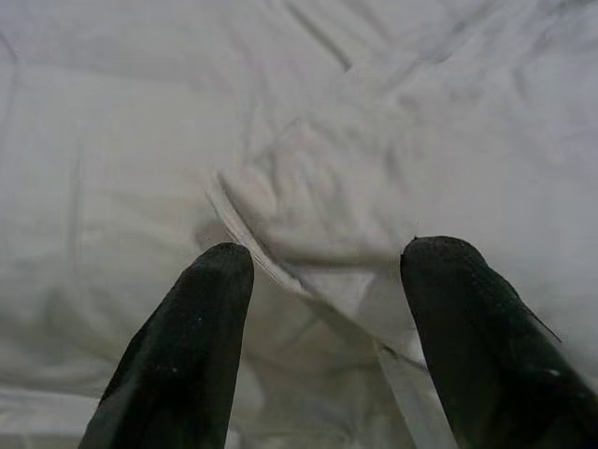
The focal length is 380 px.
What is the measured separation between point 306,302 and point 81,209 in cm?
10.1

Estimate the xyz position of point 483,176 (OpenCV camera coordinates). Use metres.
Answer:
(0.066, -0.018, 0.137)

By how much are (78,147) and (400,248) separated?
0.464 ft

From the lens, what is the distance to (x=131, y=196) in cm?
15.7

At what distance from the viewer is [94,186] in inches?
6.19

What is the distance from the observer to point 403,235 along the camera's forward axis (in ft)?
0.402

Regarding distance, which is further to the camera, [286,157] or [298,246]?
[286,157]

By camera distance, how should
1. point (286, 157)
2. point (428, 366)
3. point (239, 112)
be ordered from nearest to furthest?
point (428, 366), point (286, 157), point (239, 112)

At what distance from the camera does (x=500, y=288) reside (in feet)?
0.230

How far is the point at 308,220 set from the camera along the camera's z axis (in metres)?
0.129

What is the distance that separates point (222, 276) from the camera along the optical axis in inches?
3.13

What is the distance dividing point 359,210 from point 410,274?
3.5cm

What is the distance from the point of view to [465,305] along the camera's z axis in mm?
71

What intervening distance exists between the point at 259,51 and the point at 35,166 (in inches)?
4.52

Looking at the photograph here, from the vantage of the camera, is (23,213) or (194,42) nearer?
(23,213)

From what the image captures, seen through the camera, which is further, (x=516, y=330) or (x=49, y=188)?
(x=49, y=188)

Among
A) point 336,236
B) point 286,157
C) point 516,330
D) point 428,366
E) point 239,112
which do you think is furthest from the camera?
point 239,112

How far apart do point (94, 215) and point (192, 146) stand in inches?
1.96

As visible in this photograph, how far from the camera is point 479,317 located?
0.067 metres

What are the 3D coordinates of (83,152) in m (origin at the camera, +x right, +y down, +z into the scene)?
(-0.095, -0.032, 0.162)

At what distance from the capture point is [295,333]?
0.454ft

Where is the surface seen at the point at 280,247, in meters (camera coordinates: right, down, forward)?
(-0.008, 0.007, 0.129)

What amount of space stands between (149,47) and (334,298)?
153mm
